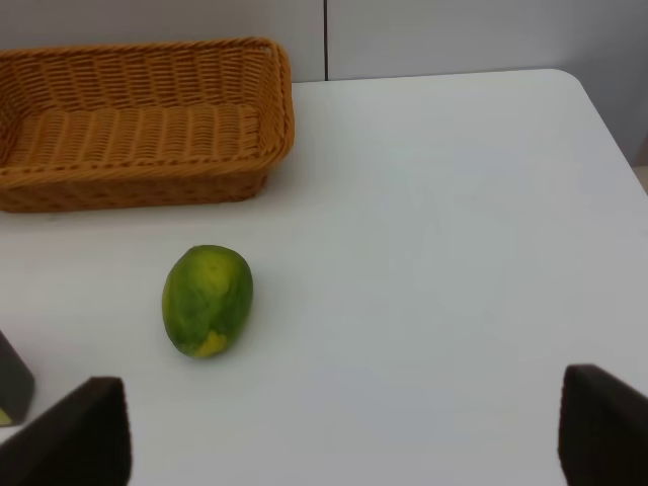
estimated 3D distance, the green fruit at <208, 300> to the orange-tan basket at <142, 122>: 29.0 centimeters
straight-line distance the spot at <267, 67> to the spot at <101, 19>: 17.2 centimeters
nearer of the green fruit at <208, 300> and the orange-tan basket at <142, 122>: the green fruit
